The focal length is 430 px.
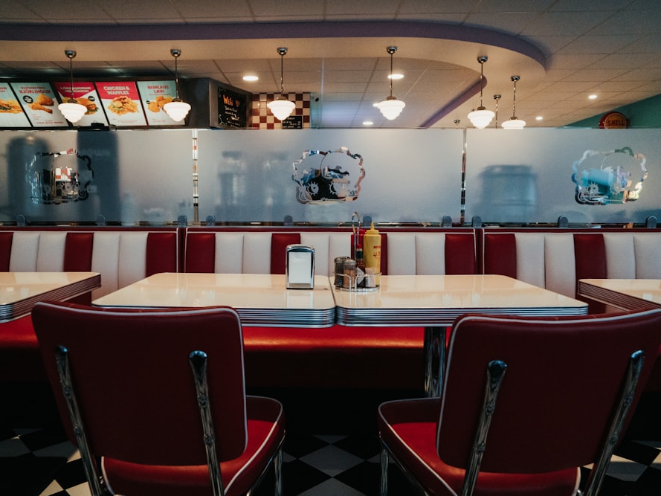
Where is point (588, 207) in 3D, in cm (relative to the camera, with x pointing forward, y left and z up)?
(330, -196, 31)

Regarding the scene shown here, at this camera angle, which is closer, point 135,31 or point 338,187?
point 338,187

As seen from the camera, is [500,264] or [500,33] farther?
[500,33]

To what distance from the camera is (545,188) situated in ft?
10.9

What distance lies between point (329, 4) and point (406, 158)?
7.06ft

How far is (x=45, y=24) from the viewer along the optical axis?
487cm

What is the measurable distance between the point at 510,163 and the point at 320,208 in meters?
1.50

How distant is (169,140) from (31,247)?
1.24 meters

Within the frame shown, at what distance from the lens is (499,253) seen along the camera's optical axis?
283 cm

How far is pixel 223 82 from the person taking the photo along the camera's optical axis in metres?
6.67

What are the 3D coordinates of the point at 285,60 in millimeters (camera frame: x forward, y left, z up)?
(5787, 606, 2499)

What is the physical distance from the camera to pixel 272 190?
3415 millimetres

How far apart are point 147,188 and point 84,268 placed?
915 millimetres

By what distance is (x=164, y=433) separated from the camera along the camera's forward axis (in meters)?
0.93

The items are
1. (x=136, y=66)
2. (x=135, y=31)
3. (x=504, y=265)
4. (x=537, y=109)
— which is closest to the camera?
(x=504, y=265)

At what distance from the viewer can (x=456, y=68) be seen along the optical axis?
20.3 feet

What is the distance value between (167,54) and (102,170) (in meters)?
2.47

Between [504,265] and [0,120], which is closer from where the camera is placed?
[504,265]

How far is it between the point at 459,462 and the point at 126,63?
6573 mm

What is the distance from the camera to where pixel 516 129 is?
3335mm

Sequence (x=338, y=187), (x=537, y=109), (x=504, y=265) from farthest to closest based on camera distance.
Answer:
1. (x=537, y=109)
2. (x=338, y=187)
3. (x=504, y=265)

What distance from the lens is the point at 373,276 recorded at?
169 centimetres

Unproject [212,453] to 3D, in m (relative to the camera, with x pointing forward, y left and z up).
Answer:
(0.93, 0.25, -0.44)
